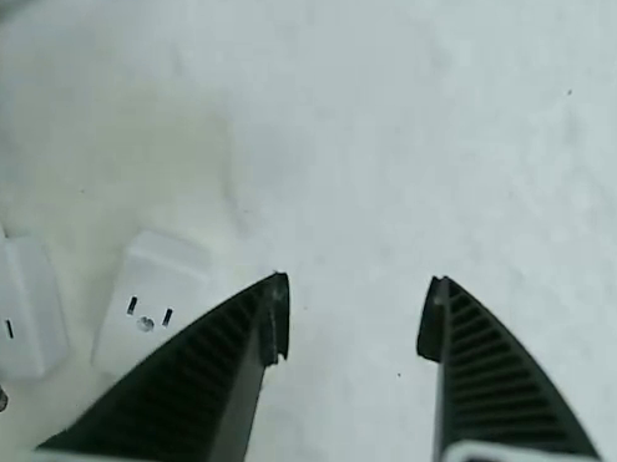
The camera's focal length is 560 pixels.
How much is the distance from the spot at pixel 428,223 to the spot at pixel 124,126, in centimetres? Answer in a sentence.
The actual distance between the spot at pixel 428,223 and the spot at pixel 124,126 is close to 10.7 centimetres.

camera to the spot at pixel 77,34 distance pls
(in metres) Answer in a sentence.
From the lens, the spot at pixel 77,34 is about 0.184 metres away.

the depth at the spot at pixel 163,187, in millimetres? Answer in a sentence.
The camera is separated from the spot at pixel 163,187 by 195 millimetres.

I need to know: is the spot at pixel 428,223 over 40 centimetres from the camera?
no

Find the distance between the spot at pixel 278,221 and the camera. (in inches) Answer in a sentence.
The spot at pixel 278,221 appears at a camera distance of 7.6 inches.

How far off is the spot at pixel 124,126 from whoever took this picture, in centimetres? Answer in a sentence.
The estimated depth of the spot at pixel 124,126 from the camera is 19.1 centimetres.

